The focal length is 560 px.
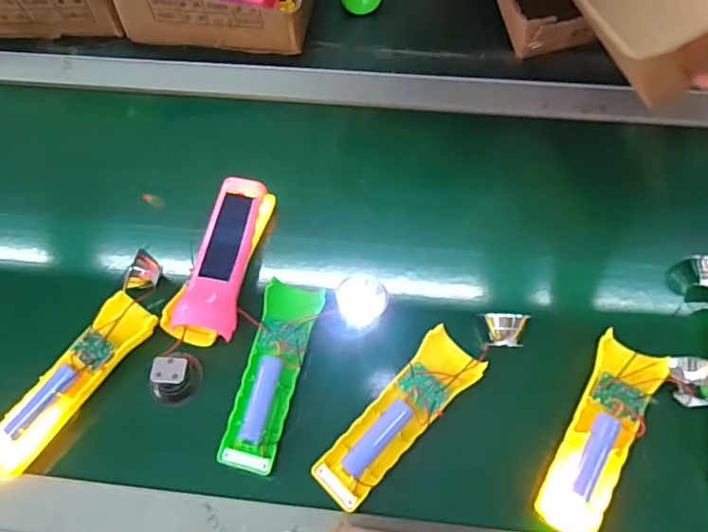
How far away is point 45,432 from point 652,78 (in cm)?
57.1

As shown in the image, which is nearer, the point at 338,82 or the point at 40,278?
the point at 338,82

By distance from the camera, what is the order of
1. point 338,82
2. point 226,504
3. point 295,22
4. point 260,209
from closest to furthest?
1. point 226,504
2. point 260,209
3. point 295,22
4. point 338,82

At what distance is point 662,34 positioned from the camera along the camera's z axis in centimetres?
50.5

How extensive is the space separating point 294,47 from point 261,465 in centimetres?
44.2

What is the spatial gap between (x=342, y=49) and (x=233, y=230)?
0.921ft

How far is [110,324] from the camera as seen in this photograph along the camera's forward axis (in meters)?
0.475

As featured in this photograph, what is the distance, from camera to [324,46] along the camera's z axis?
64.7 cm

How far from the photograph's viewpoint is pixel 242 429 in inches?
17.10

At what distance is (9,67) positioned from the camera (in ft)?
2.065

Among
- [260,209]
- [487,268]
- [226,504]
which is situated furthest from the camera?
[487,268]

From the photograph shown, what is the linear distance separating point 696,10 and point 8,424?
0.669m

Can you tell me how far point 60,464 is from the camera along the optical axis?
463 millimetres

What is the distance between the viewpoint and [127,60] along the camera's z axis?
64.4 cm

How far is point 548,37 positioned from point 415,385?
0.405 metres

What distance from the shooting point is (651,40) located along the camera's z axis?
0.509 metres

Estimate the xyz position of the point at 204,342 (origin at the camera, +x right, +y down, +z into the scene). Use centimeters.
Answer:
(-12.9, 6.5, 48.0)

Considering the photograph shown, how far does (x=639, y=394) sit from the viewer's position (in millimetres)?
442

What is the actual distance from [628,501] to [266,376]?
281 mm

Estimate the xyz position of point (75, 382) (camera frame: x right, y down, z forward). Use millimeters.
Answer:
(-223, 92, 445)

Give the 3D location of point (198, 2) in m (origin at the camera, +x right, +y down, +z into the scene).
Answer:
(-0.164, -0.277, 0.573)

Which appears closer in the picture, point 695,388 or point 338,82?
point 695,388
